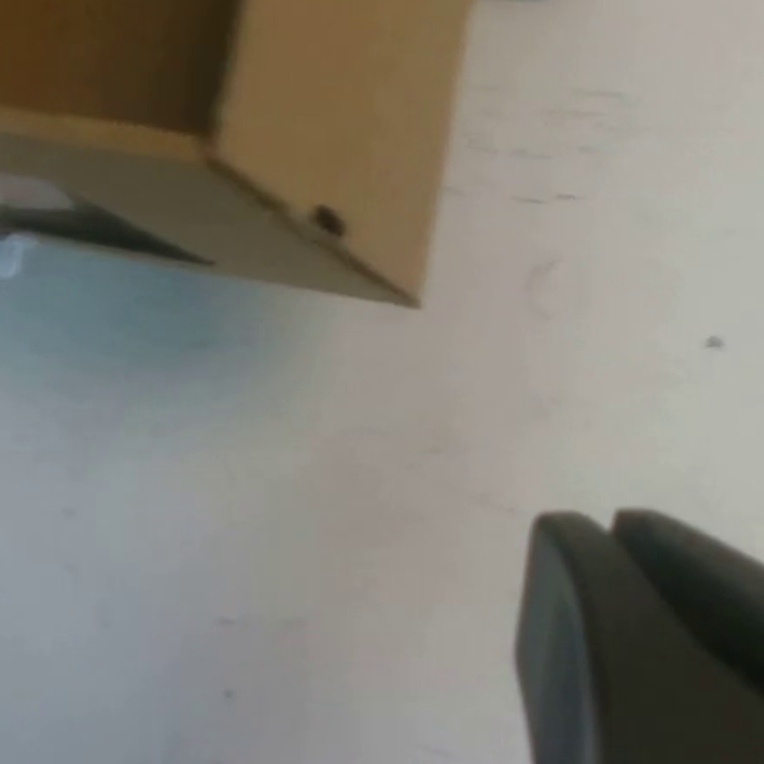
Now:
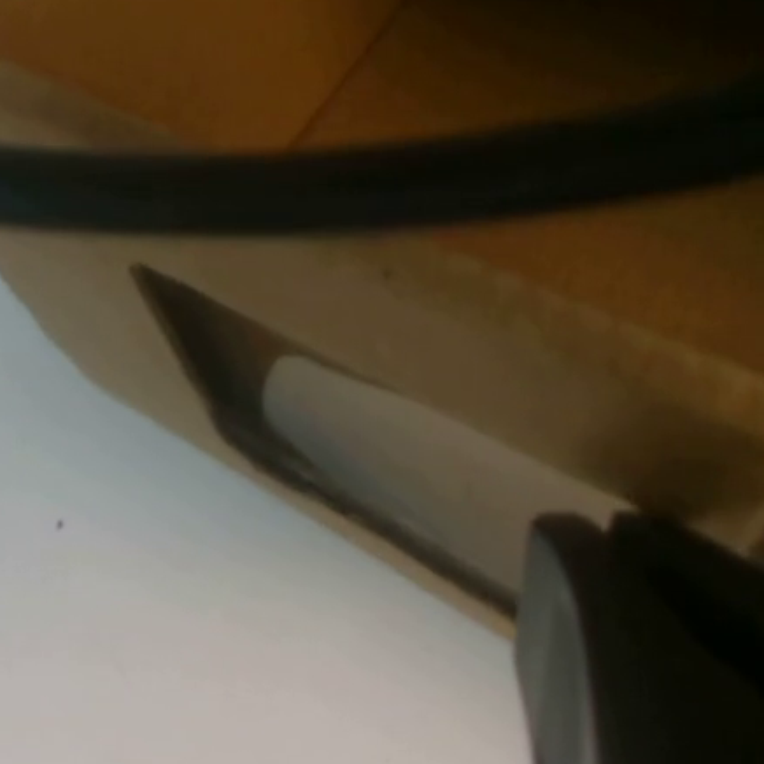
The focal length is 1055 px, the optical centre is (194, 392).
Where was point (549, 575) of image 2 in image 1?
on the gripper
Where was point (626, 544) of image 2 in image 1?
on the gripper
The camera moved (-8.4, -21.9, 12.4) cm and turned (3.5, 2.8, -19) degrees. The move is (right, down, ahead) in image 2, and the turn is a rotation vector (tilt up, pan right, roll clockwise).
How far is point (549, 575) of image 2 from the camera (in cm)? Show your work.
In image 1: it moves with the camera, so can't triangulate
Depth ≈ 10.9 cm
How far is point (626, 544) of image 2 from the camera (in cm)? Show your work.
In image 1: it moves with the camera, so can't triangulate
Depth ≈ 10.4 cm
